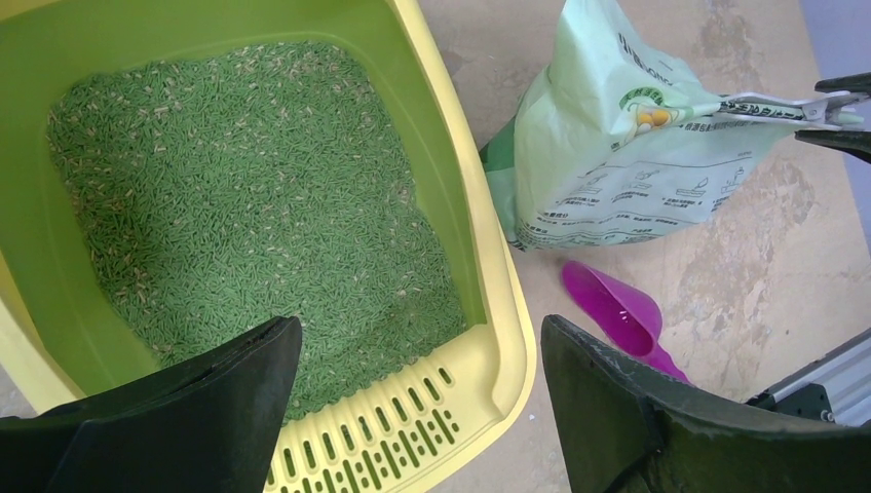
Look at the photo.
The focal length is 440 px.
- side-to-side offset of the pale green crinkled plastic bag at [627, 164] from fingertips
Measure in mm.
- For the pale green crinkled plastic bag at [627, 164]: 114 mm to the right.
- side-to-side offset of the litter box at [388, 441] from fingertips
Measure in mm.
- For the litter box at [388, 441]: 26 mm to the left.
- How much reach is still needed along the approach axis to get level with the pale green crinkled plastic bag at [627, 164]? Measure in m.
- About 0.124 m, forward only.
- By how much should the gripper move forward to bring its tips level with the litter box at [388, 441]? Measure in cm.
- Approximately 1.7 cm.
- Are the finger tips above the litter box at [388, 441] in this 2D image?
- Yes.
